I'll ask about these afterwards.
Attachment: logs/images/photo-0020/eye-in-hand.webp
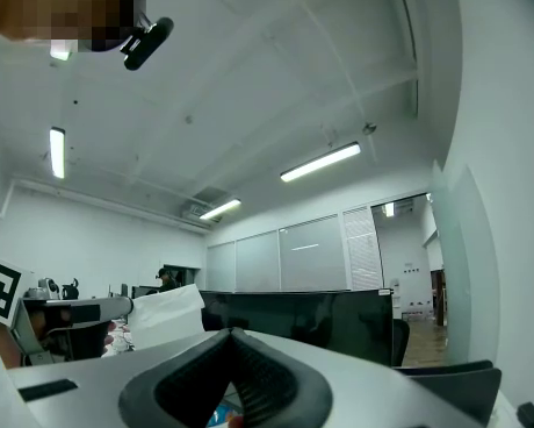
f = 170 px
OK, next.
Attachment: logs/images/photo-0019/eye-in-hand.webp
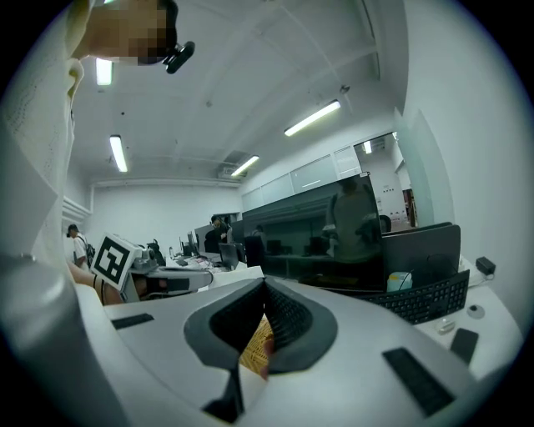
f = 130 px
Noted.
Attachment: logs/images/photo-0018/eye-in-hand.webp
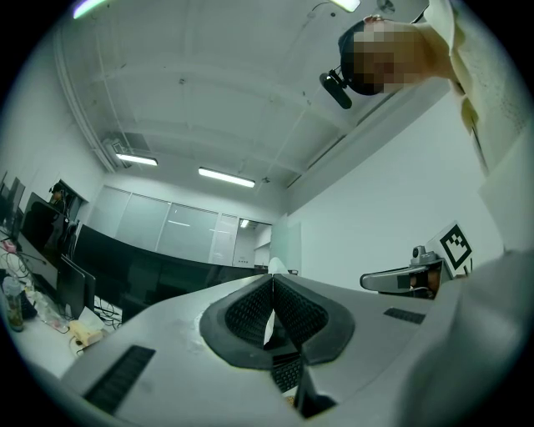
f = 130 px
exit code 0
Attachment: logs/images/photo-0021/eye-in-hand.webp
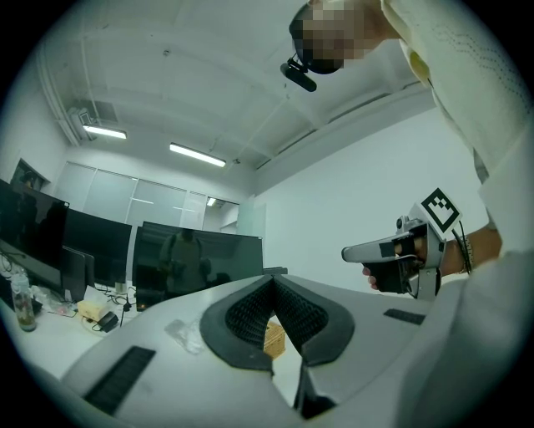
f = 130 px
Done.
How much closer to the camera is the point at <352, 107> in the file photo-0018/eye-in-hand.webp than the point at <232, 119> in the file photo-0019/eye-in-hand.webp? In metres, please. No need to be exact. 0.9
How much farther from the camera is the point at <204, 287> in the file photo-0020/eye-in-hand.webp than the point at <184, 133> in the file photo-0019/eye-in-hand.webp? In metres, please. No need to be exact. 2.0
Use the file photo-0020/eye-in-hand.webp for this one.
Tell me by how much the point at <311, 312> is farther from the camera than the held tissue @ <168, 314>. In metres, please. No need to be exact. 0.2
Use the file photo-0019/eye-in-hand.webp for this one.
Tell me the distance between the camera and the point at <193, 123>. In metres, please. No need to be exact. 2.2
